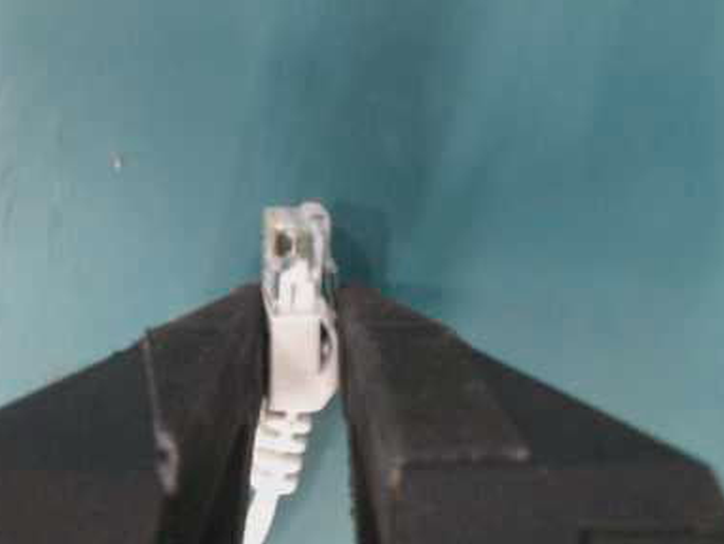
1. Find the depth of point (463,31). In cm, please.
16.8
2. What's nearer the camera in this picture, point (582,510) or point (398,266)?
point (582,510)
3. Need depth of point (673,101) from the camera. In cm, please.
17.0
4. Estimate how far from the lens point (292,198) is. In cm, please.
16.8
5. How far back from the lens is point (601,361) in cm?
17.6
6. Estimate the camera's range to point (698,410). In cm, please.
17.7
